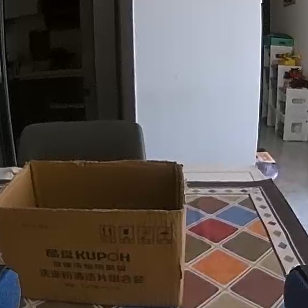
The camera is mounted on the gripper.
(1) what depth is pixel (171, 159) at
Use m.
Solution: It's 1.684 m away.
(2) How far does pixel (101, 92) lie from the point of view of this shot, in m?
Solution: Approximately 1.809 m.
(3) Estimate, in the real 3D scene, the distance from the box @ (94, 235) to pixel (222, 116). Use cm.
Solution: Roughly 132.3 cm.
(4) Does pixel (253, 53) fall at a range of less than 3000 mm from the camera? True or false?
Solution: true
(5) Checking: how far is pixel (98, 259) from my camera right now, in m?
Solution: Maybe 0.383 m.
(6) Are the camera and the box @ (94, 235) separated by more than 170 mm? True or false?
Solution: true
